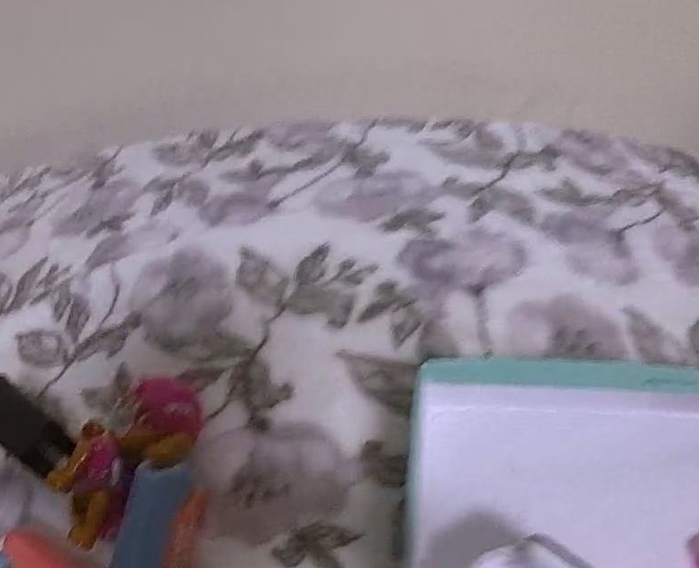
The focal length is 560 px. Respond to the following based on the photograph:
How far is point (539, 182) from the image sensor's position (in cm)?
34.2

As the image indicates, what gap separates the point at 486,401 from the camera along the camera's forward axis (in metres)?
0.227

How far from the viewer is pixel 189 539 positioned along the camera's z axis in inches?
7.66

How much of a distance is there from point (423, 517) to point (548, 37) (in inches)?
13.47

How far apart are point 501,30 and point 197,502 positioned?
365 millimetres

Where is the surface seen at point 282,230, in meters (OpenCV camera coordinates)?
(-0.039, -0.033, 0.332)

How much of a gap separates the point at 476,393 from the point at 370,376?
0.170 ft

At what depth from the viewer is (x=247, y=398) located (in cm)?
25.2

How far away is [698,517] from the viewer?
18.4 cm

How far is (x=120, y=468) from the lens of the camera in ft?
0.675

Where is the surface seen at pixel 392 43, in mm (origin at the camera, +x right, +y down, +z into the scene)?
(34, -182, 388)

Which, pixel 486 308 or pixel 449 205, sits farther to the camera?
pixel 449 205

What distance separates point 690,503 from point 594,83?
310 millimetres

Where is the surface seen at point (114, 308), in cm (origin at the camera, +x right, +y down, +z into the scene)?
(-13.8, 1.0, 30.9)

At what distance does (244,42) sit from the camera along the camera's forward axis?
0.401m

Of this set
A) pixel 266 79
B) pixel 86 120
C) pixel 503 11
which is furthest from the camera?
pixel 86 120

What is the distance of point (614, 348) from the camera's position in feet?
0.819

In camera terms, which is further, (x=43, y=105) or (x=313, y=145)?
(x=43, y=105)

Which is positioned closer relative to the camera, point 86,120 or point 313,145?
point 313,145

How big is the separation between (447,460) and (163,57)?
0.377 meters

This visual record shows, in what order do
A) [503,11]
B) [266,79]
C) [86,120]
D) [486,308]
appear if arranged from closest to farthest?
[486,308], [503,11], [266,79], [86,120]

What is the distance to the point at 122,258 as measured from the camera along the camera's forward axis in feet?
1.122

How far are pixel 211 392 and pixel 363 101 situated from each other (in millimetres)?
268
